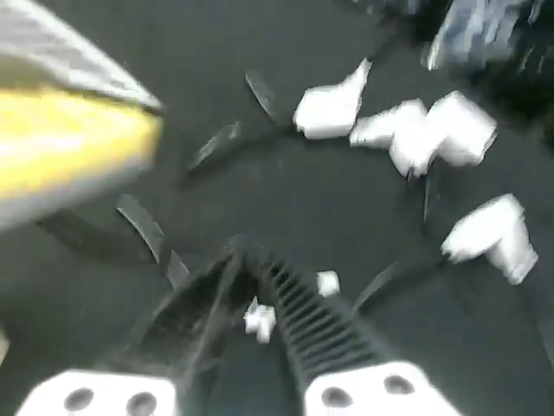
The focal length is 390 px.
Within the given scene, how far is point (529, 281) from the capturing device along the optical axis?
33.2cm

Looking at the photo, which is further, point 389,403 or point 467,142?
point 467,142

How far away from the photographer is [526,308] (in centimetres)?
31.8

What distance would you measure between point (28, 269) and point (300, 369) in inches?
8.94

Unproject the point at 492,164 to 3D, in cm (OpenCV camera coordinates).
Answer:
(21.9, -3.9, 39.0)

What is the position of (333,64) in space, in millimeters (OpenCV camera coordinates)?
(64, -143, 405)

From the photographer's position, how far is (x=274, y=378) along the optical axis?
0.250m

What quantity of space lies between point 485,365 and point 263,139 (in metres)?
0.241

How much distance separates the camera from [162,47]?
36.0 centimetres

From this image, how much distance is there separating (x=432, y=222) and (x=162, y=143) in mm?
234

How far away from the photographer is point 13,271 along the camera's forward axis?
243 millimetres

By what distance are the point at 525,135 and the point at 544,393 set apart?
26.3cm

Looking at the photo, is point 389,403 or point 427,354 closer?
point 389,403

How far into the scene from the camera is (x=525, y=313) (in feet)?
1.035

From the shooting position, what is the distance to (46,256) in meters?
0.252

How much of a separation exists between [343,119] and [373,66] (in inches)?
4.22

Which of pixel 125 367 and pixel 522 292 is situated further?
pixel 522 292

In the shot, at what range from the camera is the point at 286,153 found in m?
0.335

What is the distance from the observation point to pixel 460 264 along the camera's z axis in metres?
0.322

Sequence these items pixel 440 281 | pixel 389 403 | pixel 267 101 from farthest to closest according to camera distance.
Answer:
pixel 267 101 > pixel 440 281 > pixel 389 403

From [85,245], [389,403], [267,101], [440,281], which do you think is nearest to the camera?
[389,403]

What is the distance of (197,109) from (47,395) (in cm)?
28.9

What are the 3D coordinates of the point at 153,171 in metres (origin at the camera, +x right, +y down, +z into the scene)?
(-0.089, -0.025, 0.298)
